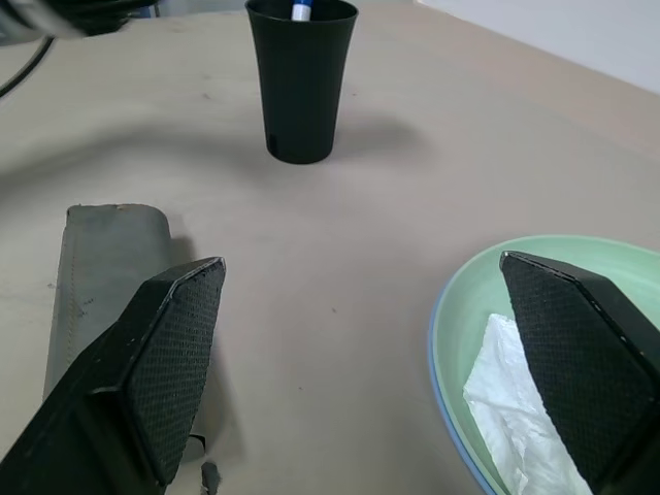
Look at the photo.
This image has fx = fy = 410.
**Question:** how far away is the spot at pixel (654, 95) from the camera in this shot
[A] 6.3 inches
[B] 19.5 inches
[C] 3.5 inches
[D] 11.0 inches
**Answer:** B

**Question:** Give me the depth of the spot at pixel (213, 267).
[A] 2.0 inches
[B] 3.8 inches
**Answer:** B

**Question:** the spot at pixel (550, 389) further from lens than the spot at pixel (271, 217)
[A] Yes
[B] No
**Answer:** B

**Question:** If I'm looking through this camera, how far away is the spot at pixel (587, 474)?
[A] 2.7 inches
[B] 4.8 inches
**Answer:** A

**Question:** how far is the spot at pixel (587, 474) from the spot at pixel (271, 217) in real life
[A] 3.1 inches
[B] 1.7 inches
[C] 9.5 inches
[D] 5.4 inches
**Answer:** C

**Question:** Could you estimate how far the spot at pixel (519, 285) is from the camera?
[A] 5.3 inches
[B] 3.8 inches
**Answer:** B

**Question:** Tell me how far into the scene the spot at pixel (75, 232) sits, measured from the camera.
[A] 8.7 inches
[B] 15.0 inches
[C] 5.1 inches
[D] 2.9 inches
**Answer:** A

